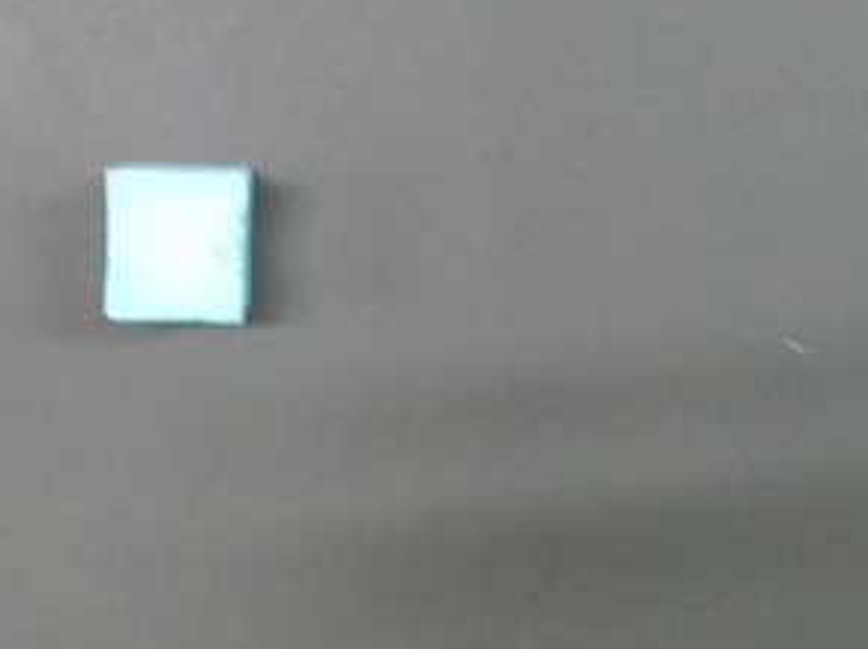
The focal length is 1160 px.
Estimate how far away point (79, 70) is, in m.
0.526
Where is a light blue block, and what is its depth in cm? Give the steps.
Position in the image: (178, 216)
Endpoints: (179, 165), (179, 321)
Span in pixels = 321 - 165 = 156 px
Physical span ≈ 6.6 cm
Depth = focal length · physical span / span in pixels = 1160 · 6.6 / 156 = 49.1 cm
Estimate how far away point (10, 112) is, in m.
0.530
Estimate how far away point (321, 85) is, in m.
0.526
